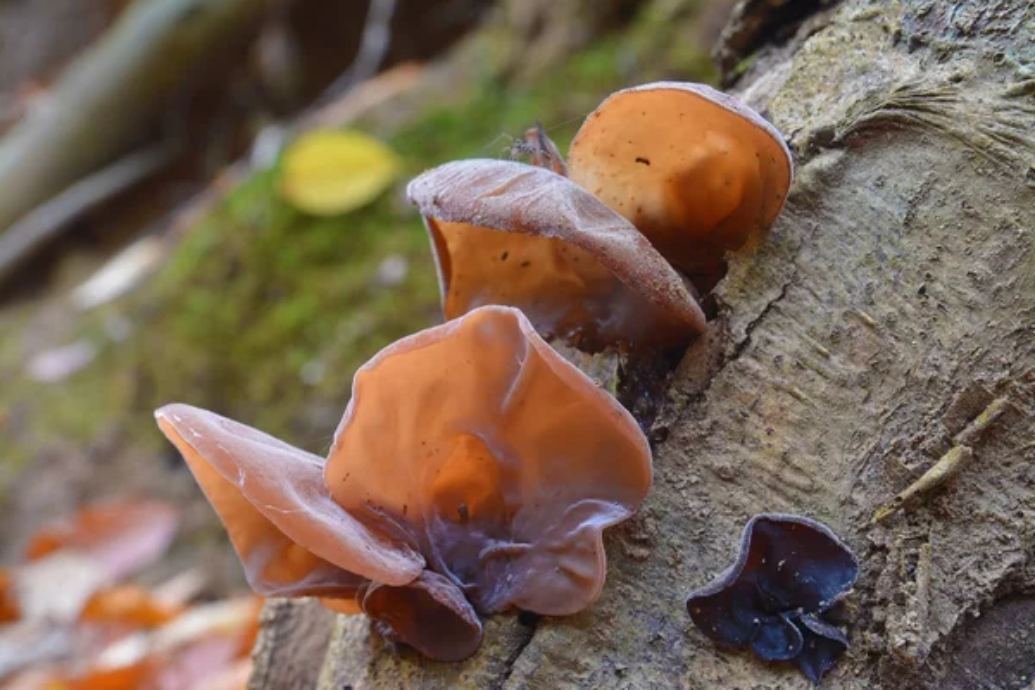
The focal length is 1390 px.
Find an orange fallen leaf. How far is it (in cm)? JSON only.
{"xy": [112, 535], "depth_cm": 38.5}
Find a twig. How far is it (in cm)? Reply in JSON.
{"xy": [946, 461], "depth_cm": 18.9}
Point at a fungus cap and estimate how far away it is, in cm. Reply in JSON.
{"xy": [492, 459], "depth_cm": 19.3}
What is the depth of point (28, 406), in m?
0.449
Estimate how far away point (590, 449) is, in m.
0.189
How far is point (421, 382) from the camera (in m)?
0.190
